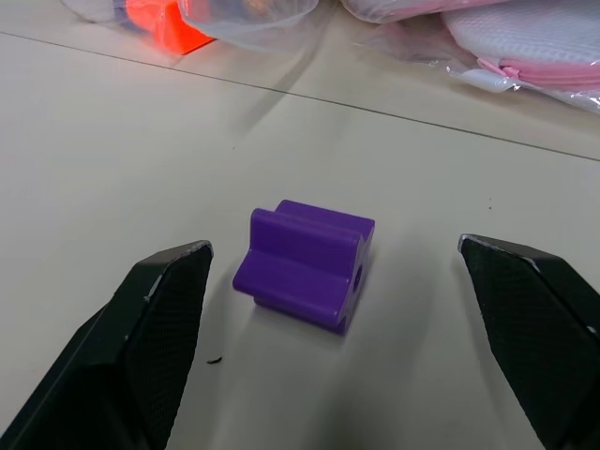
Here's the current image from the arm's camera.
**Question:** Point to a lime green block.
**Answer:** The camera can't see the lime green block from here.

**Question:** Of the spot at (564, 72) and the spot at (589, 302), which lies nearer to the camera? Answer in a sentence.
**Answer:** Of the spot at (564, 72) and the spot at (589, 302), the one in front from the camera's view is the spot at (589, 302).

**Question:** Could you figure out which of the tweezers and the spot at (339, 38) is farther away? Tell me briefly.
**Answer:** This photo doesn't show any tweezers.

